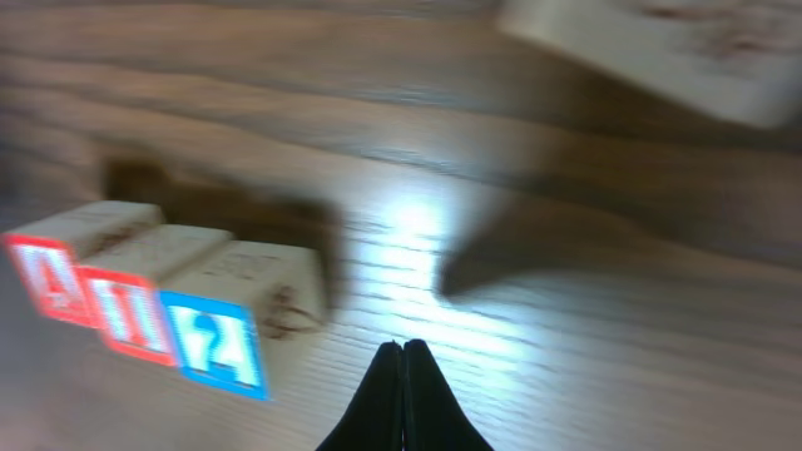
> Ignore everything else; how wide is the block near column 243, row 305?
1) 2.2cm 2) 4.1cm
2
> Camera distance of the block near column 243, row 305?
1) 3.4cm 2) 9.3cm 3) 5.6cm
2
